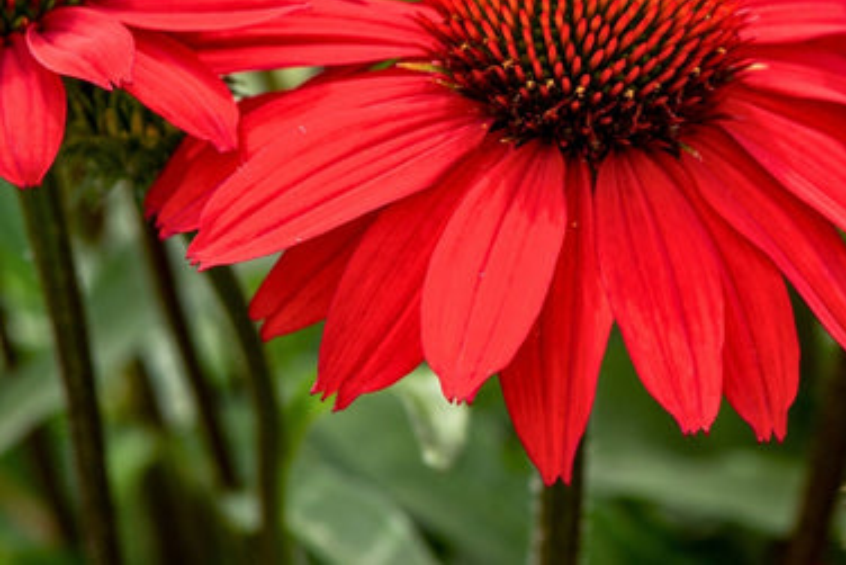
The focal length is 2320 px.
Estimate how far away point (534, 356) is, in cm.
24.7
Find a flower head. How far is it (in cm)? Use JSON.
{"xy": [583, 169], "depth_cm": 26.4}
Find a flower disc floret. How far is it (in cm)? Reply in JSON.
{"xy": [586, 19], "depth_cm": 27.0}
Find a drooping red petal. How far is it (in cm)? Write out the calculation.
Location: (563, 347)
Edges: (545, 482), (586, 167)
Size in the image = sqrt((586 - 545)^2 + (482 - 167)^2) = 318 px
Physical size ≈ 3.4 cm
Distance from the camera = focal length * physical size / size in the image = 2320 * 3.4 / 318 = 24.8 cm
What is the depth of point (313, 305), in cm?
25.7
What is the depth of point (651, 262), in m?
0.25
